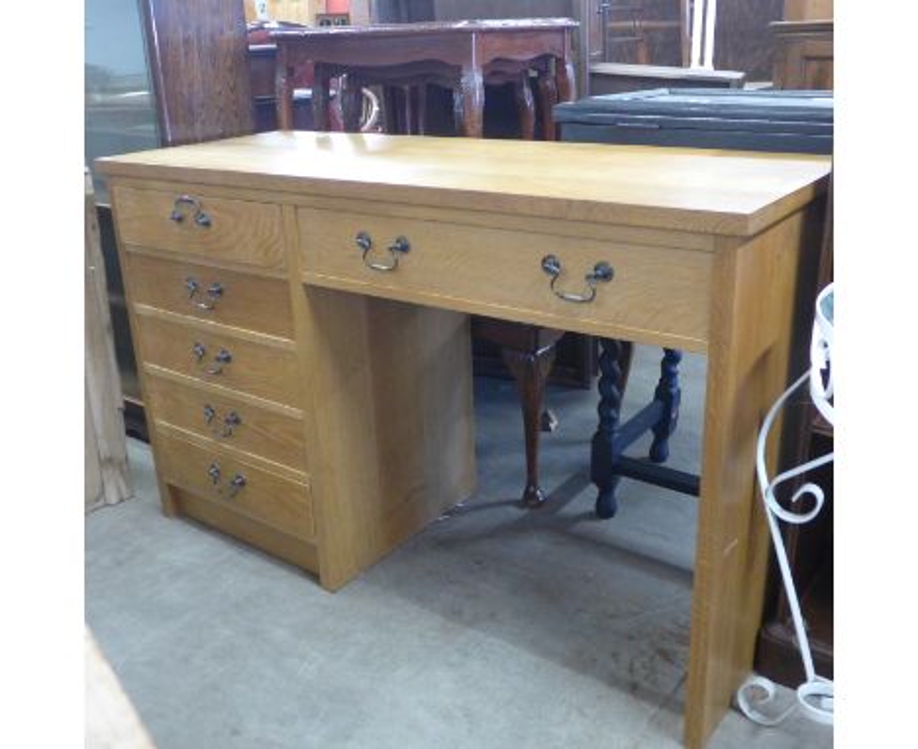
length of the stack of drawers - 0.66m
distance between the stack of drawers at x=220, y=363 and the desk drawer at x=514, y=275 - 0.69m
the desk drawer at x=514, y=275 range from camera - 1.99m
